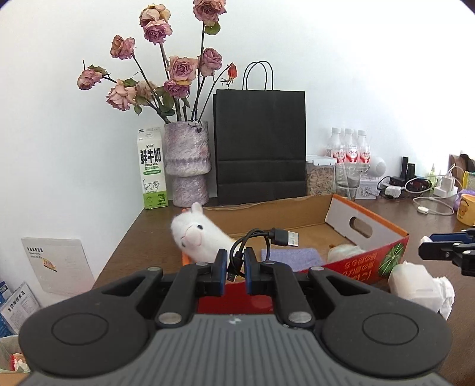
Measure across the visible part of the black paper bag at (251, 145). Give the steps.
Actual span ≈ 25.3 cm
Opposite edges: (215, 147), (305, 144)
Span in pixels = √((305 − 215)² + (147 − 144)²) = 90 px
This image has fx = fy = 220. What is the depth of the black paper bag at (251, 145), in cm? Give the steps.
Depth = focal length × actual span ÷ span in pixels = 220 × 25.3 ÷ 90 = 61.8 cm
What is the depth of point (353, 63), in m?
0.64
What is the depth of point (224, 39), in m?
0.58
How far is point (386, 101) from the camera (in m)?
0.69
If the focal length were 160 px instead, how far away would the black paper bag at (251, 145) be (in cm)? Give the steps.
Depth = focal length × actual span ÷ span in pixels = 160 × 25.3 ÷ 90 = 45.0 cm
